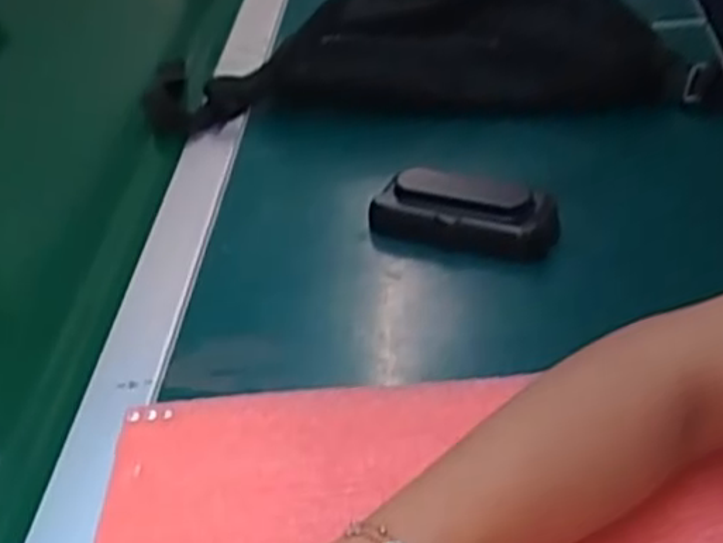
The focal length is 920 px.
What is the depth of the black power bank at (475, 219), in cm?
53.5
